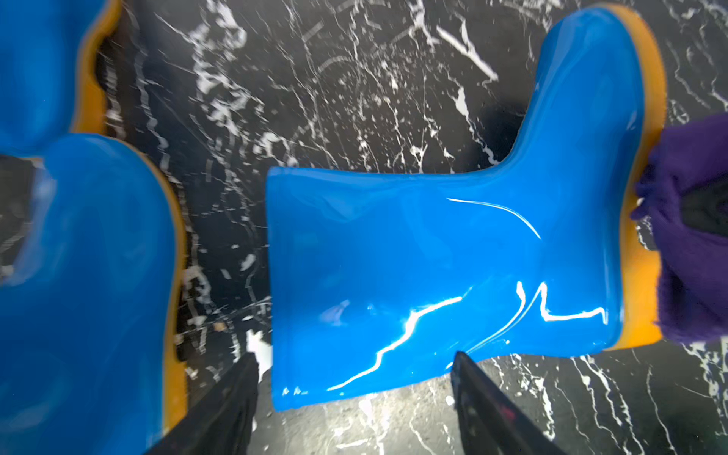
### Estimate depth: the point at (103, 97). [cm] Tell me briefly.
Roughly 23.5 cm.

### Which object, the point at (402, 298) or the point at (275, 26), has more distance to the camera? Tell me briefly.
The point at (275, 26), by depth.

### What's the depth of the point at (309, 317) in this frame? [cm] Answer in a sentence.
I'd estimate 17.5 cm.

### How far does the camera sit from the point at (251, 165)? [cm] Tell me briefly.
Maybe 23.2 cm.

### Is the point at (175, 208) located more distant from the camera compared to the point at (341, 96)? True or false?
False.

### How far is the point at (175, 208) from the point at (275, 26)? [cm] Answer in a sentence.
It's about 19.2 cm.

